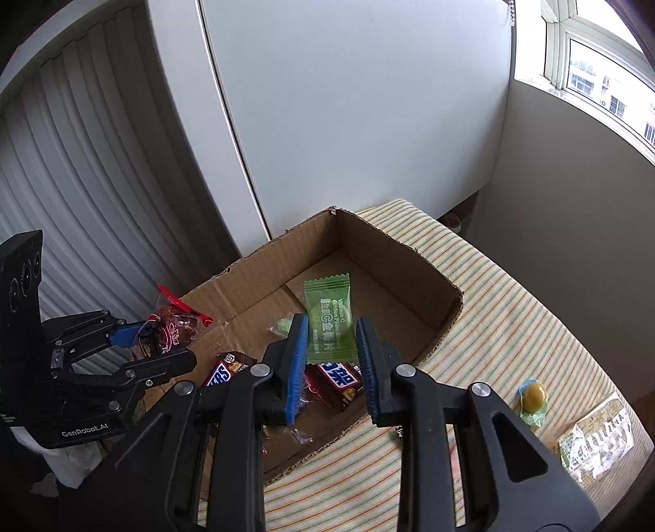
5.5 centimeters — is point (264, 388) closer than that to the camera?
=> No.
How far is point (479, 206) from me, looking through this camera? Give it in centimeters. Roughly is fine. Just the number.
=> 66
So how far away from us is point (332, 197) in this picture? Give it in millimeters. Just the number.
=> 305
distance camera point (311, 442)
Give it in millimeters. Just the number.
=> 165
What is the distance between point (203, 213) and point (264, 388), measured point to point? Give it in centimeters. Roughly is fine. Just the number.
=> 33
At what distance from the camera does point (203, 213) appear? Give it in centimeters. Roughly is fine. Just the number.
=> 34
